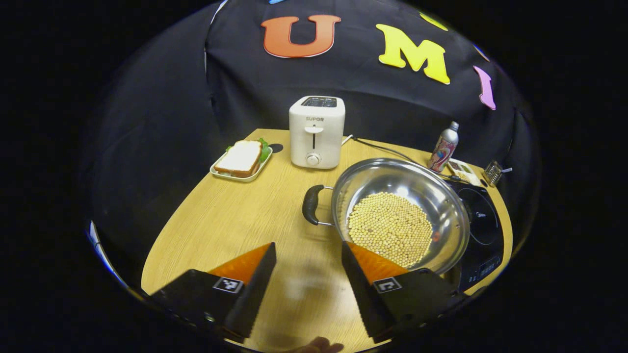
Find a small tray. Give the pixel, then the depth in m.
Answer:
[256, 174], 0.332 m

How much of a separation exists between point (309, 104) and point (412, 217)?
371 millimetres

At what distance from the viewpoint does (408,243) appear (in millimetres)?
222

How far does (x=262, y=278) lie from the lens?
0.092 meters

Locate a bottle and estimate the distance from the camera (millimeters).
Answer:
(444, 146), 333 millimeters

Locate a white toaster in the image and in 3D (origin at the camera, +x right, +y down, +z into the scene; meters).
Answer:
(316, 131), at (0.007, -0.106, 0.296)

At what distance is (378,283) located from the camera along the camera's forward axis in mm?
68

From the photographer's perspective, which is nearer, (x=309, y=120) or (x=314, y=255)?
(x=314, y=255)

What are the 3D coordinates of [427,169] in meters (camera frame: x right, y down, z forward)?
(0.252, -0.023, 0.279)

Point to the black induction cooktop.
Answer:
(483, 220)

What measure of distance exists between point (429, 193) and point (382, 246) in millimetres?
177

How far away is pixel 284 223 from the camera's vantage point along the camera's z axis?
0.843 feet

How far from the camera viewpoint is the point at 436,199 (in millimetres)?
263

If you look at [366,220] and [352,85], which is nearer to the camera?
[366,220]

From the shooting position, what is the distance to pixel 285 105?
55.6 cm

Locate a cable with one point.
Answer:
(382, 146)

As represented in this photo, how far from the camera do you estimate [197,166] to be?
552 millimetres

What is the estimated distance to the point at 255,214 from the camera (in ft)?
0.880

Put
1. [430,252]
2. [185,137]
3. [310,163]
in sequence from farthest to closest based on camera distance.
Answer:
[185,137]
[310,163]
[430,252]

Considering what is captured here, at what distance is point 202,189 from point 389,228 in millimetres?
410

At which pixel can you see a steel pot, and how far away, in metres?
[400, 215], 0.279 metres

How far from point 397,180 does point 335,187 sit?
0.168 metres

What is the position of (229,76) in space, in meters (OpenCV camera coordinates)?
(-0.343, -0.480, 0.445)
